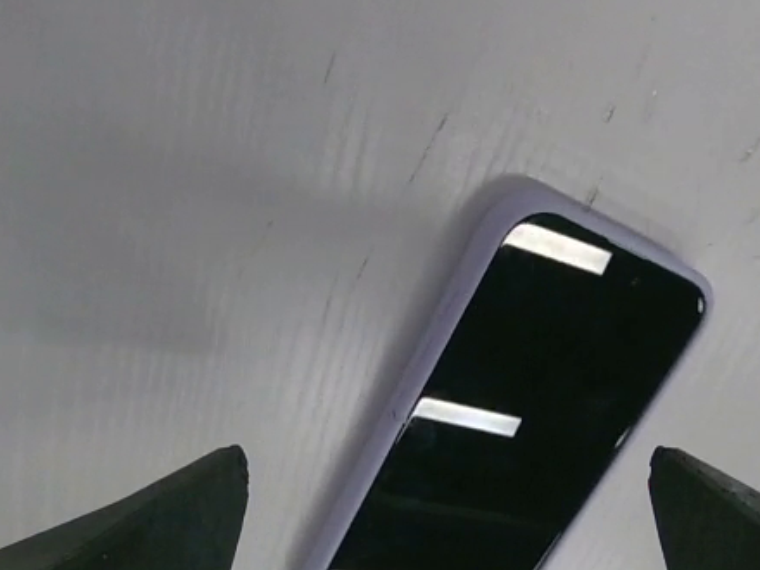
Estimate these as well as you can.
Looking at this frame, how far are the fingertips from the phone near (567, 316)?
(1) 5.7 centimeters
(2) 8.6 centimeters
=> (1) 5.7 centimeters
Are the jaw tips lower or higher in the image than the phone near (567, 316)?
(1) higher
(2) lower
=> (2) lower
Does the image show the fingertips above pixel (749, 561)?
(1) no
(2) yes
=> (2) yes
